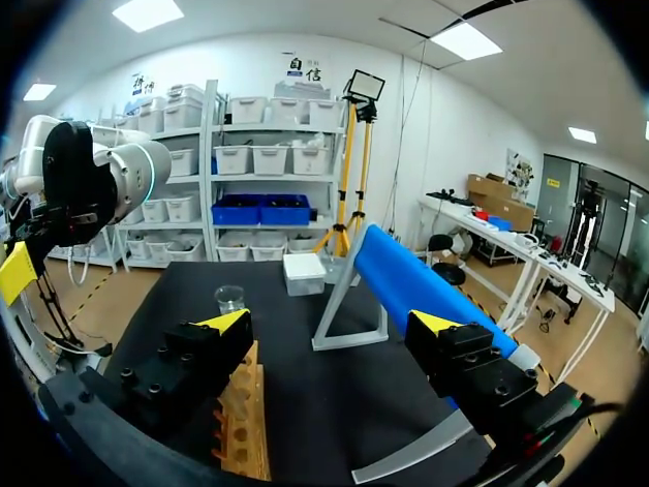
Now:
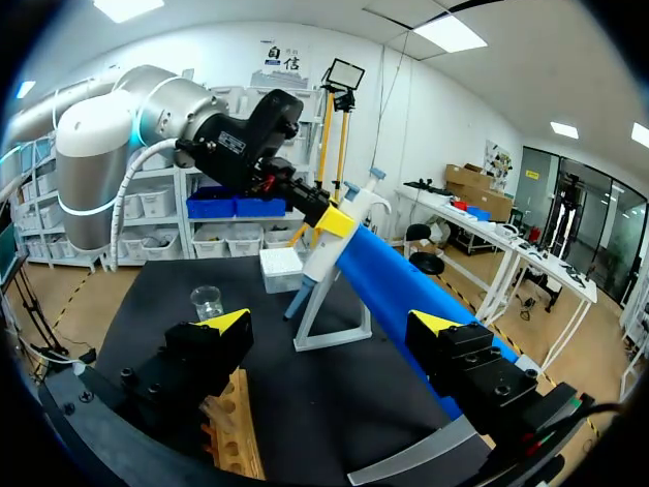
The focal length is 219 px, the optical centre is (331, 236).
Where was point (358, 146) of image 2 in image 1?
[381, 156]
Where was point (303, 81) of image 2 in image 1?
[325, 92]
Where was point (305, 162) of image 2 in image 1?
[329, 172]
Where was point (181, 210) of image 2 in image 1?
[206, 216]
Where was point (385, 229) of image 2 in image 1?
[409, 239]
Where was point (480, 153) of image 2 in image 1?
[501, 162]
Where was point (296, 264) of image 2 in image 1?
[318, 269]
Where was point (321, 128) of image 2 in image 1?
[345, 139]
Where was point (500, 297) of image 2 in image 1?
[520, 308]
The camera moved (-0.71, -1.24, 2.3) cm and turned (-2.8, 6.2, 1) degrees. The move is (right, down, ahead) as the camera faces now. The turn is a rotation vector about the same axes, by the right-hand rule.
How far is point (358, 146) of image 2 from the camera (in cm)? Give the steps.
Same point in image 1: (381, 156)
Lens distortion: small
Without the rotation = (381, 156) rotated by (2.8, -6.2, -1) degrees = (356, 145)
Disparity in x = 356 - 358 = -2 px, too small to triangulate
Estimated depth ≈ 234.5 cm
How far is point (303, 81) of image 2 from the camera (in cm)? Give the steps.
Same point in image 1: (325, 92)
Lens distortion: too large to triangulate
Estimated depth ≈ 185.6 cm
